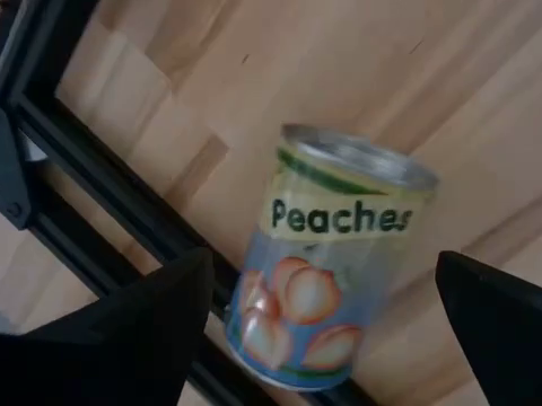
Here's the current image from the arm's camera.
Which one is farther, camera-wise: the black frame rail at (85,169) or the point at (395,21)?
black frame rail at (85,169)
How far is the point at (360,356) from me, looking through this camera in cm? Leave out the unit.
19.9
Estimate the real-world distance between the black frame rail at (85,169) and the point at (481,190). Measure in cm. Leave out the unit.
19.8
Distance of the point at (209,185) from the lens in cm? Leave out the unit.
19.9
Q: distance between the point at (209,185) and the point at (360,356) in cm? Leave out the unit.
12.6
